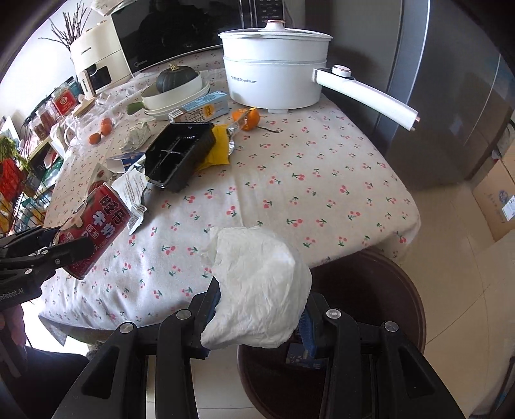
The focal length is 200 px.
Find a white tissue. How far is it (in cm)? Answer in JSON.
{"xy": [263, 277], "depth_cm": 8.3}
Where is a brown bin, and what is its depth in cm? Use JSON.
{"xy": [363, 284], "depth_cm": 28.6}
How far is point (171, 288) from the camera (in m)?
0.195
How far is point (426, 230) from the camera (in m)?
0.522
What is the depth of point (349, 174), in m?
0.264
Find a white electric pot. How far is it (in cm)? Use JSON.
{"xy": [276, 72], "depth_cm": 27.2}
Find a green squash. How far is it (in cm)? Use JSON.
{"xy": [176, 76], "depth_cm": 31.4}
